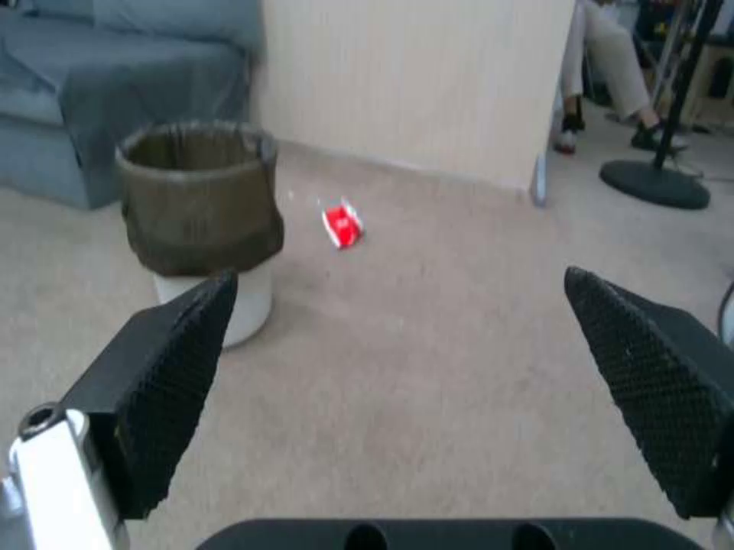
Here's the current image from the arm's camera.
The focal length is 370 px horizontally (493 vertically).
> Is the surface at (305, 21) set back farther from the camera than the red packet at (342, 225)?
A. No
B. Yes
B.
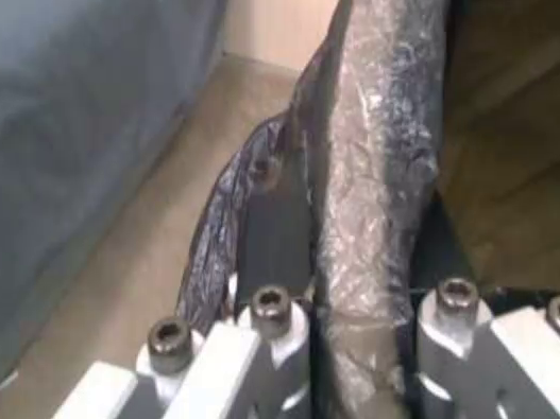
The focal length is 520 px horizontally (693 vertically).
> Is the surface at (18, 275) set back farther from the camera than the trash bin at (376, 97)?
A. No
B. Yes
B.
